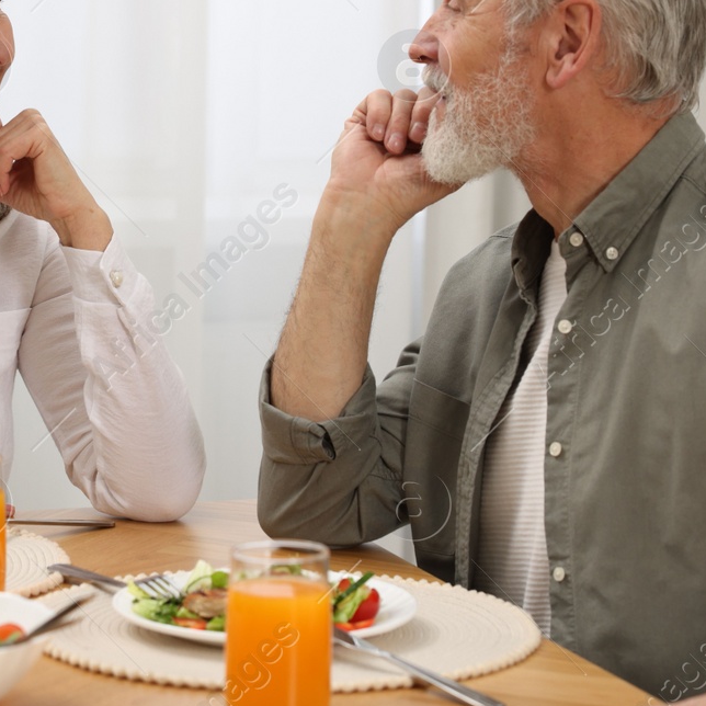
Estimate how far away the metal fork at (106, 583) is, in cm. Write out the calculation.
Edge pixels: (48, 570), (172, 584)
Physical span ≈ 11.1 cm
Apparent span = √((172 − 48)² + (584 − 570)²) = 125 px
Focal length ≈ 1500 px
Depth = focal length × physical span ÷ apparent span = 1500 × 11.1 ÷ 125 = 133.2 cm
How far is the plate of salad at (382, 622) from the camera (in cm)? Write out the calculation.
Edge pixels: (119, 616), (415, 603)
Physical span ≈ 24.5 cm
Apparent span = √((415 − 119)² + (616 − 603)²) = 296 px
Depth = focal length × physical span ÷ apparent span = 1500 × 24.5 ÷ 296 = 124.2 cm
